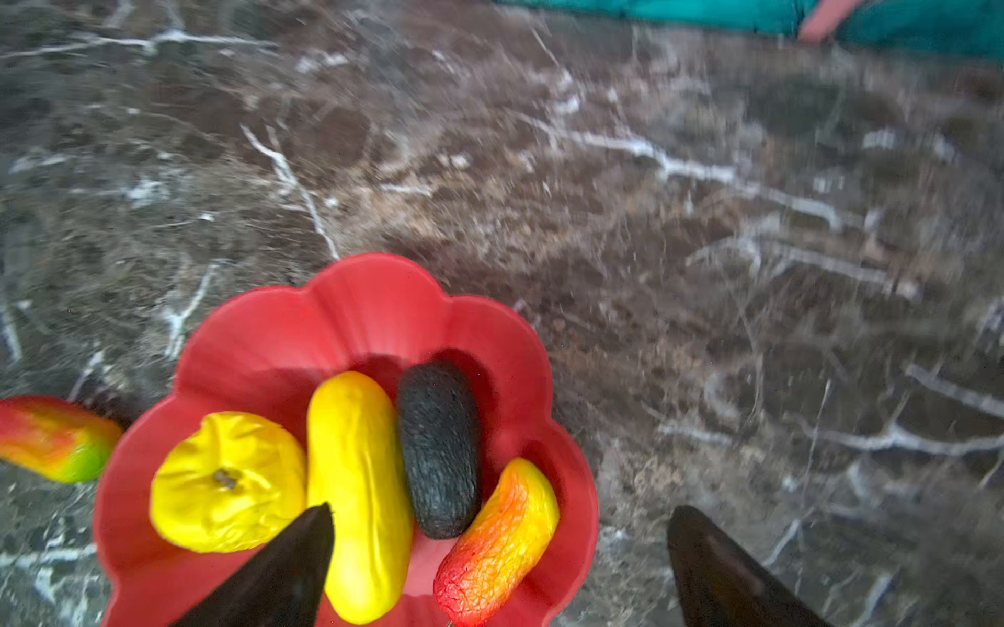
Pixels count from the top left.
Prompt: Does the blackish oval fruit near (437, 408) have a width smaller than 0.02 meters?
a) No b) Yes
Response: a

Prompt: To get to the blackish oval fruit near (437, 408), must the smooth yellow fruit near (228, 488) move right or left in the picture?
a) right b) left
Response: a

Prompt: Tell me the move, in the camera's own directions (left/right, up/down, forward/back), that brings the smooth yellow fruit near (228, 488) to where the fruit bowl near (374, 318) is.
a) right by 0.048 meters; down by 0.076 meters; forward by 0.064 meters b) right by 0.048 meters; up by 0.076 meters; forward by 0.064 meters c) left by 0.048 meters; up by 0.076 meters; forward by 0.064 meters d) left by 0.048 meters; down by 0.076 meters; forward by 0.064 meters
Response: b

